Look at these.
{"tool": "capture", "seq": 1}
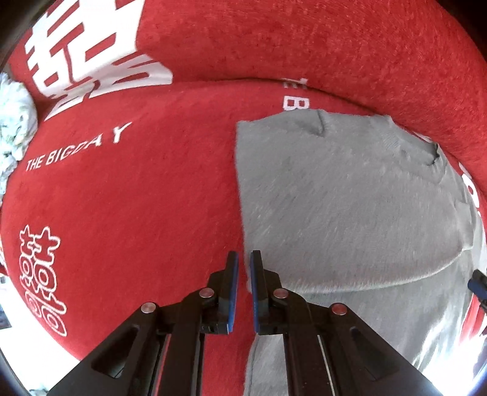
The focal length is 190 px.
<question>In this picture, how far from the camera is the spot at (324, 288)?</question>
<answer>14.1cm.</answer>
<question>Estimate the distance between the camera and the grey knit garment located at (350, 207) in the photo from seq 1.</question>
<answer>16.5cm.</answer>
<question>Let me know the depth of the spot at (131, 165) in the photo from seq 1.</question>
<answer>18.7cm.</answer>
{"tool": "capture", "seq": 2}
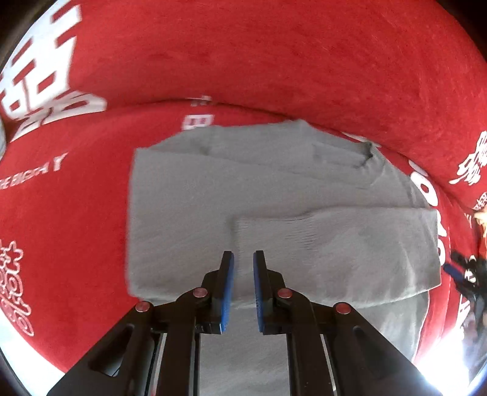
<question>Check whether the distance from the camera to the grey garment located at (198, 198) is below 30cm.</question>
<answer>Yes.</answer>
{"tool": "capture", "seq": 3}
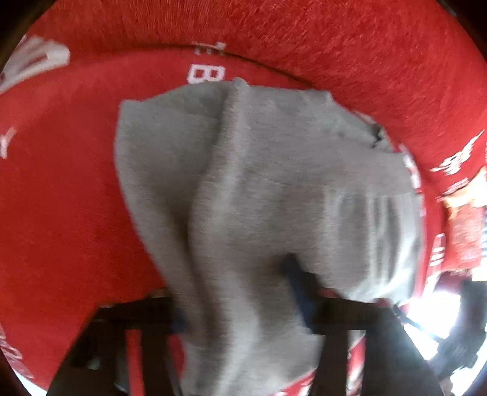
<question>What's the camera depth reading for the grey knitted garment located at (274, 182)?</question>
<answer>13.3cm.</answer>
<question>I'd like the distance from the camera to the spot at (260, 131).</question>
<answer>13.6cm.</answer>
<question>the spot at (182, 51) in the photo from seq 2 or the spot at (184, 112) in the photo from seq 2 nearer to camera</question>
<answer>The spot at (182, 51) in the photo from seq 2.</answer>
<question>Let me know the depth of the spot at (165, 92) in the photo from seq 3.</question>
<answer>12.1cm.</answer>
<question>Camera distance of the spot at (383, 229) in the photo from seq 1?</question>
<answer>15.7cm.</answer>
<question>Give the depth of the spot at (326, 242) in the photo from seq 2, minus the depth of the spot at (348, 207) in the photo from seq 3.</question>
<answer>4.1cm.</answer>
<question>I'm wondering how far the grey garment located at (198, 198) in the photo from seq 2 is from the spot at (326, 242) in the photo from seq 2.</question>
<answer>14.2cm.</answer>
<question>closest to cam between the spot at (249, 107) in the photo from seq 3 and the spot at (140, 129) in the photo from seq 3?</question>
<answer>The spot at (140, 129) in the photo from seq 3.</answer>
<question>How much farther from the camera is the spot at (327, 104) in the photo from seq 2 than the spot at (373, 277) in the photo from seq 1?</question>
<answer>4.8cm.</answer>
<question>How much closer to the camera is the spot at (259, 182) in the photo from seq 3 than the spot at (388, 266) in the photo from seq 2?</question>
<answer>6.7cm.</answer>
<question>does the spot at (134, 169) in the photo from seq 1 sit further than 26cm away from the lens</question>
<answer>No.</answer>
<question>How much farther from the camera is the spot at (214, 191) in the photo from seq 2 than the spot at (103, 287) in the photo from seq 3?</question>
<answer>6.9cm.</answer>
